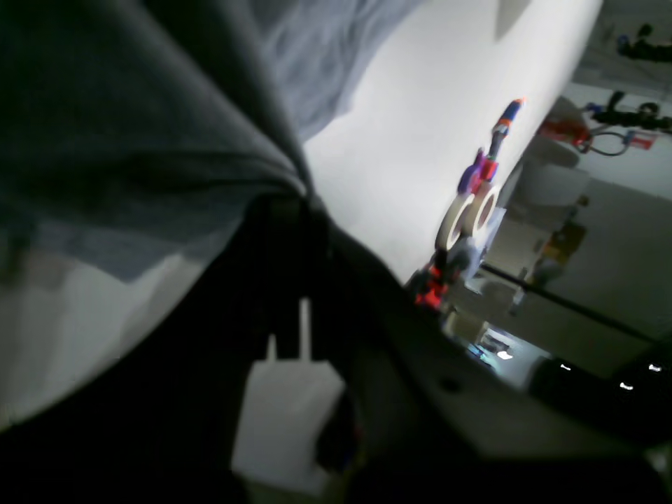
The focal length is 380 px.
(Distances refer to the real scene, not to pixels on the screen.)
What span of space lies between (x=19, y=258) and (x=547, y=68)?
3.505ft

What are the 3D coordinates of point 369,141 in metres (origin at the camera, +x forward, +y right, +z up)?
(0.334, 0.028, 0.095)

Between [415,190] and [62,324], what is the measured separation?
448mm

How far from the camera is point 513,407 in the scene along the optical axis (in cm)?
5.6

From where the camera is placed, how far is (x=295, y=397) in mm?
474

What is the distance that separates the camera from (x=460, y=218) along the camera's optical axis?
79.7 centimetres

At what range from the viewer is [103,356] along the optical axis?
179mm

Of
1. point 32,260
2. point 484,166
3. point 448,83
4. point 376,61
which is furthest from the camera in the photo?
point 484,166

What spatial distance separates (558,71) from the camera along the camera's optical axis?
3.580 feet

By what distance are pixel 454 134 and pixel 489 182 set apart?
0.963 ft

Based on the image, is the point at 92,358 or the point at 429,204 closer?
the point at 92,358

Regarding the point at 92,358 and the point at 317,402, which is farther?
the point at 317,402

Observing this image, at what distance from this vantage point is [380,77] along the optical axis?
11.49 inches

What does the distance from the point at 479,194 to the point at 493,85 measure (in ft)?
0.840

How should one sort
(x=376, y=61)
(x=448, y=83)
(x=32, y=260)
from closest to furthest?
1. (x=32, y=260)
2. (x=376, y=61)
3. (x=448, y=83)

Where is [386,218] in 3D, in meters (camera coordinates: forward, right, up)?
(0.475, 0.060, 0.041)

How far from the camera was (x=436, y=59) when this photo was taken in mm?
372

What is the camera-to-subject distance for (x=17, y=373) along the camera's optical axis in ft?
0.470

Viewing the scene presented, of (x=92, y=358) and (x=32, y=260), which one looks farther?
(x=92, y=358)

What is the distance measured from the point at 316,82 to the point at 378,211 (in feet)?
0.790

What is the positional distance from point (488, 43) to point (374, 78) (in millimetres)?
276

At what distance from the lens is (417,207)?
572mm

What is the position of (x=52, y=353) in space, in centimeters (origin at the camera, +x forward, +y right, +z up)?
(15.6, -12.4, -4.4)
